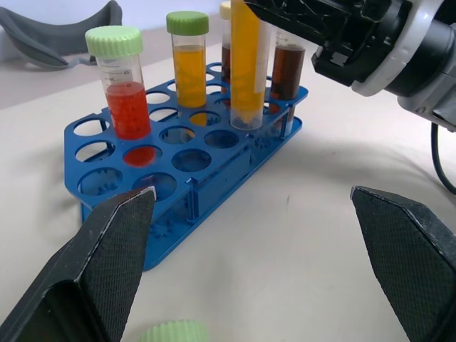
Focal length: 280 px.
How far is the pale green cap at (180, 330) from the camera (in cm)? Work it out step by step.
Actual size ≈ 2.8 cm
Opposite edges: (147, 330), (206, 330)
Size in pixels = 206 - 147 = 59 px
Depth = focal length * actual size / size in pixels = 280 * 2.8 / 59 = 13.3 cm
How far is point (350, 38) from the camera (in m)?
0.165
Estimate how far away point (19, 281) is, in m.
0.175
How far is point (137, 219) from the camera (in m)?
0.086
